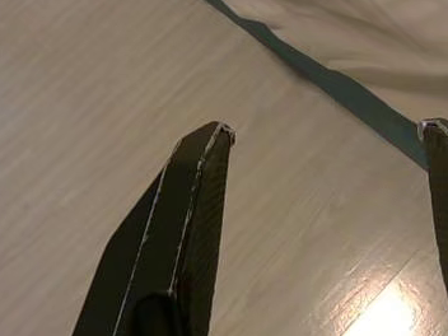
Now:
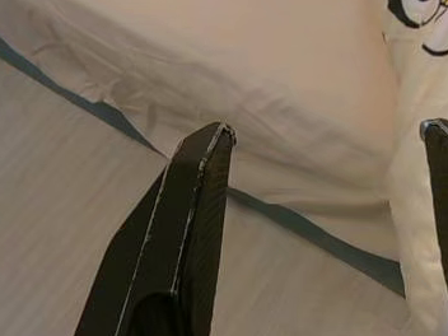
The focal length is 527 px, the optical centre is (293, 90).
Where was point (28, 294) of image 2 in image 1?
[86, 127]
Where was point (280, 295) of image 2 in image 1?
[326, 169]
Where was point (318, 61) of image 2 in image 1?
out of view
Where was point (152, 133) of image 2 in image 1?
out of view
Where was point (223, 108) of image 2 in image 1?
out of view
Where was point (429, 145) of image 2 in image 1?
on the gripper
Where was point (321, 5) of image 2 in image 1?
out of view
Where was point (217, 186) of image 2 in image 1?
on the gripper
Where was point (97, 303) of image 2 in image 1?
on the gripper
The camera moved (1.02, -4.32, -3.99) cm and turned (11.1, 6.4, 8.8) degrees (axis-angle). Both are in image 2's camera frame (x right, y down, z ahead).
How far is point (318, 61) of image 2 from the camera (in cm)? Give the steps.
In image 1: out of view, so can't triangulate
Depth by eye ~ 44.5 cm
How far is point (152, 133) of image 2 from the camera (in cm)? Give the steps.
In image 1: out of view, so can't triangulate
Depth by eye ~ 70.7 cm
